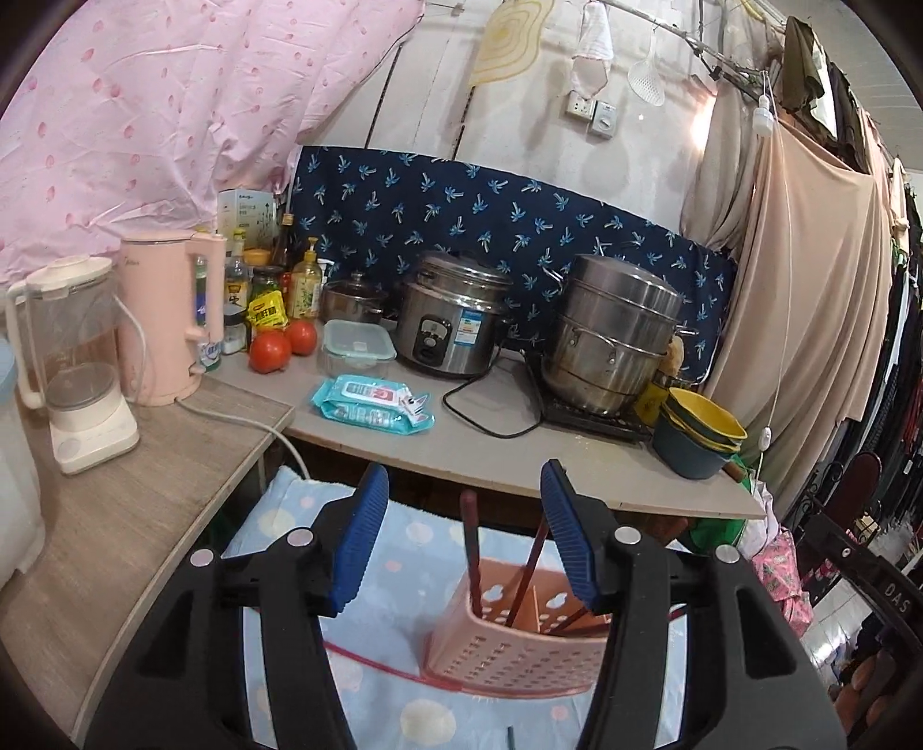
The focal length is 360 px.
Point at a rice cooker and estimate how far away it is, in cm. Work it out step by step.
Pixel: (456, 315)
Edge pixels: (437, 376), (463, 259)
Span in pixels = √((463 − 437)² + (376 − 259)²) = 120 px
Real span ≈ 25.9 cm
Depth = focal length × real span / span in pixels = 360 × 25.9 / 120 = 77.7 cm
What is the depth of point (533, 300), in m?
1.027
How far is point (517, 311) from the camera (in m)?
1.047
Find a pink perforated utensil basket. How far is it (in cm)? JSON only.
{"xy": [508, 641], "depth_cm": 18.9}
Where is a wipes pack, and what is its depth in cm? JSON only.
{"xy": [372, 404], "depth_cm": 55.3}
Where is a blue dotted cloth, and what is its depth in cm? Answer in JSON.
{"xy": [398, 554], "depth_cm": 36.8}
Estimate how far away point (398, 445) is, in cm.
54.3
